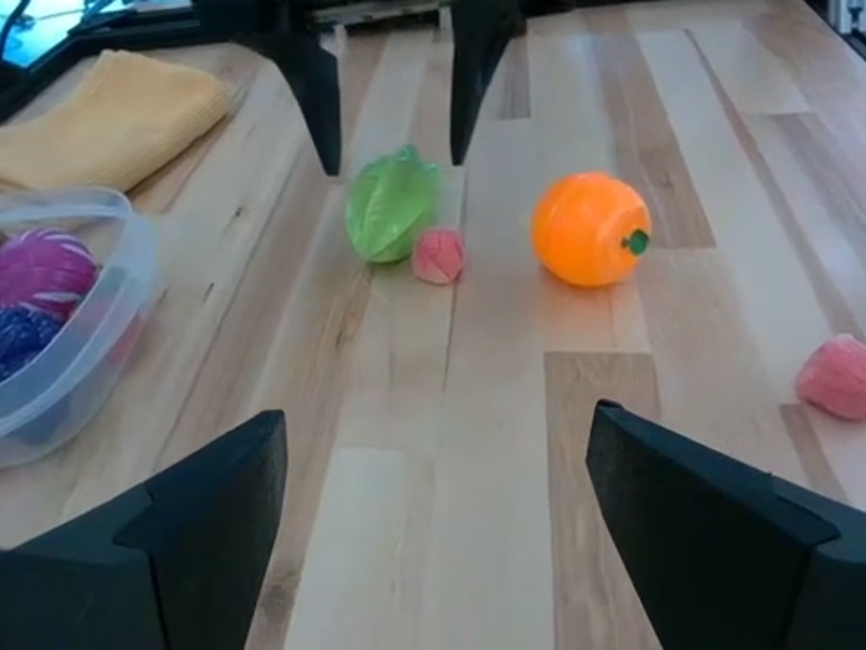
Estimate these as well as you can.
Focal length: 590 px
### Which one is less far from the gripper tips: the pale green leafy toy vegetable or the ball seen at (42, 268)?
The pale green leafy toy vegetable.

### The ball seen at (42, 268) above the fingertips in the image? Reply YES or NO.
YES.

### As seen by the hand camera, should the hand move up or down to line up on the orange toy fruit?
Up.

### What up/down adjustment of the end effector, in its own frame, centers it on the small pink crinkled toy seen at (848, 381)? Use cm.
Down by 3.7 cm.

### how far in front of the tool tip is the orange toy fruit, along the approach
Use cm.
Approximately 17.5 cm.

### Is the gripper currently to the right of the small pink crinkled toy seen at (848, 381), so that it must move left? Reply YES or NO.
NO.

